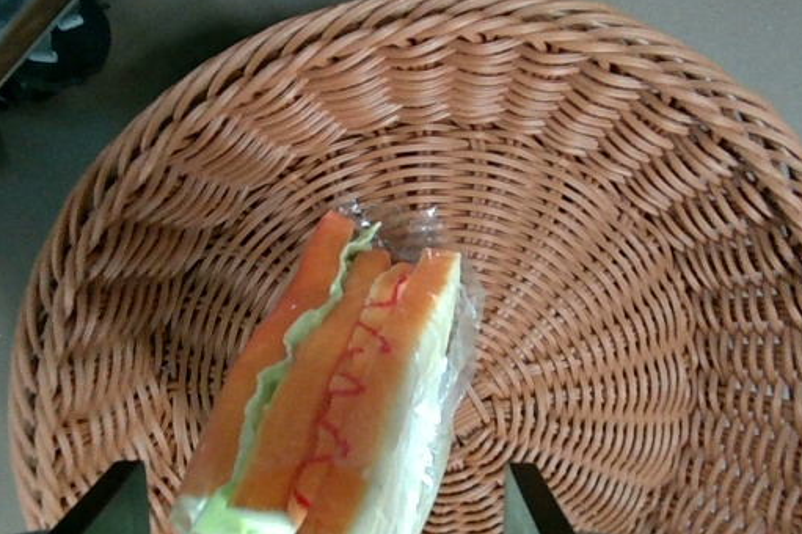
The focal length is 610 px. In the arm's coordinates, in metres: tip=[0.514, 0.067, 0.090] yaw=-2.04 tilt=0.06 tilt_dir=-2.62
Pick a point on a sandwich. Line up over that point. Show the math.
Sandwich: pixel (333, 415)
Where the gripper would land: (331, 475)
Error right in the image ≈ 0.001 m
Error up in the image ≈ 0.024 m
Image right, in the arm's axes = (cos(yaw), sin(yaw)) = (cos(-2.04), sin(-2.04)) = (-0.452, -0.892)
Image up, in the arm's axes = (-sin(yaw), cos(yaw)) = (0.892, -0.452)
Move = error right * image right + error up * image up = 0.001 * (-0.452, -0.892) + 0.024 * (0.892, -0.452) = (0.021, -0.012) m
New position = tip + move = (0.514, 0.067) + (0.021, -0.012) = (0.535, 0.055) m
Distance to move = sqrt(0.021^2 + (-0.012)^2) = 0.024 m
Lined up before the move (within 0.02 m)? 0.024 >= 0.02, so no
